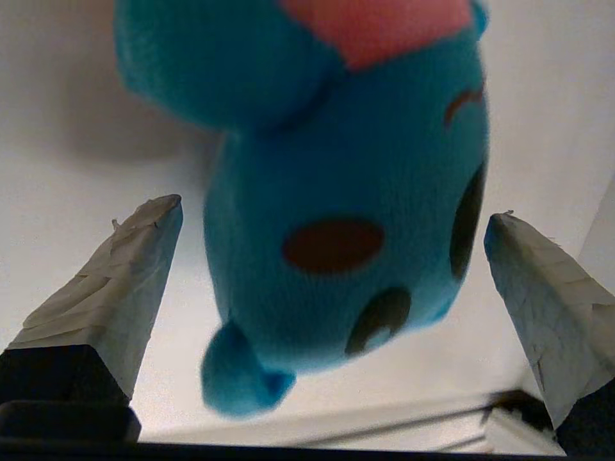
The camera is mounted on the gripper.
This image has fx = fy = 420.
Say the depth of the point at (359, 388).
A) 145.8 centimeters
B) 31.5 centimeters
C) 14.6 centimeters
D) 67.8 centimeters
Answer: B
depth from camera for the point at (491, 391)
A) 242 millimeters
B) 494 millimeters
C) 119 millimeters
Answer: B
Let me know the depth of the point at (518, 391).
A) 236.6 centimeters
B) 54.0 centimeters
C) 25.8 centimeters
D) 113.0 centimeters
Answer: B
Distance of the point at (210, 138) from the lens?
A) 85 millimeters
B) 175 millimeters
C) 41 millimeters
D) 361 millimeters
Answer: B
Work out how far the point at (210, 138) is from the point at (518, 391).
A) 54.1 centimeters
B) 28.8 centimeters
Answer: A
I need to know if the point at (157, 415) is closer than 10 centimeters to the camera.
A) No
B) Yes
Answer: A
